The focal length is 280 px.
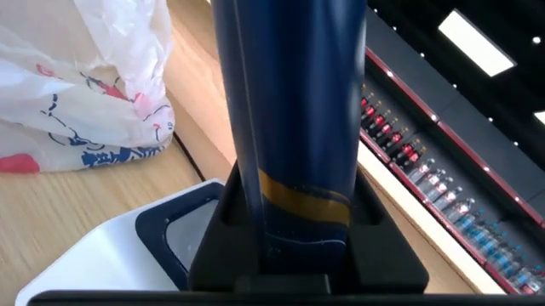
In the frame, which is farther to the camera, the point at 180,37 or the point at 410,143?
the point at 410,143

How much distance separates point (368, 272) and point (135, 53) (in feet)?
1.02

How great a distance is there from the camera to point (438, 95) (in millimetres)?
1785

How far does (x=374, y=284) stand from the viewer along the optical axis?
6.2cm

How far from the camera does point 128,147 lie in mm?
238

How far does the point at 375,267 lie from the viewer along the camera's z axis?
0.07 m

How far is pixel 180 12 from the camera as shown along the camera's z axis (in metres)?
0.47

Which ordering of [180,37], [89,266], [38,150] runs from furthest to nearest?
[180,37]
[38,150]
[89,266]

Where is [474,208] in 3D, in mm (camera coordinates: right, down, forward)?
(1218, 332, 1649)

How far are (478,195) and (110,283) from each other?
202.5 centimetres

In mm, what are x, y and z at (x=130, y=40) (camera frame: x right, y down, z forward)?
(-144, -116, 283)

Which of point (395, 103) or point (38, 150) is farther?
point (395, 103)

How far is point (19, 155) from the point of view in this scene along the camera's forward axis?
15.6 centimetres

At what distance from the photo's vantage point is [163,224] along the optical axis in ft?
0.45

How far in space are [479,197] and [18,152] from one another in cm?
205.6

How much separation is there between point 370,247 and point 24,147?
189mm

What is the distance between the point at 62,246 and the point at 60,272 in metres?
0.03

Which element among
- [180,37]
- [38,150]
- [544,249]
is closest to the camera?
[38,150]

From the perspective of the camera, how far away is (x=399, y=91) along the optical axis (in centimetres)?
178.0

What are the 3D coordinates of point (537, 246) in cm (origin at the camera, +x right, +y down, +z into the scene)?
(150.6, 53.0, 156.2)

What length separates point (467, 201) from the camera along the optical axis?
65.40 inches

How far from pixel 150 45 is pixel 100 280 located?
25.7cm
